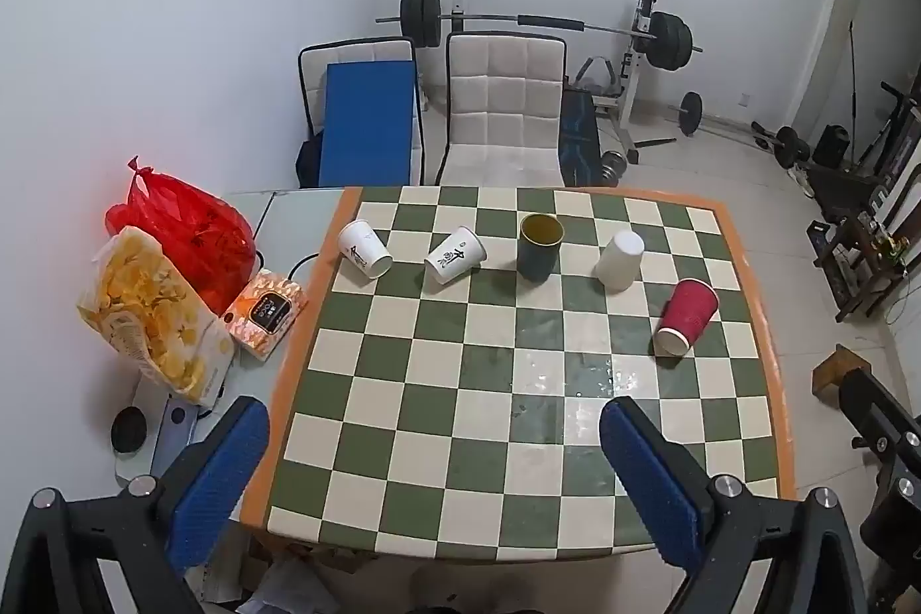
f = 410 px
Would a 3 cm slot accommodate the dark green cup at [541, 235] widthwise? nope
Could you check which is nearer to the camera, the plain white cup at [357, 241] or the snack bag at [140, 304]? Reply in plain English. The plain white cup at [357, 241] and the snack bag at [140, 304] differ in depth, and the closer of them is the snack bag.
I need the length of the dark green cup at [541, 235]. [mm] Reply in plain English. The real-world length of the dark green cup at [541, 235] comes to approximately 119 mm.
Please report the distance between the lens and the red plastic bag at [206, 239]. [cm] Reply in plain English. Looking through the camera, the red plastic bag at [206, 239] is about 64.1 cm away.
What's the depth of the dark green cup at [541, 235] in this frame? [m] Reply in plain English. Relative to the camera, the dark green cup at [541, 235] sits at a depth of 0.671 m.
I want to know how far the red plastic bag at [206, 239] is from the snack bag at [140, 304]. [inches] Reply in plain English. In the real scene, the red plastic bag at [206, 239] and the snack bag at [140, 304] are separated by 9.8 in, point to point.
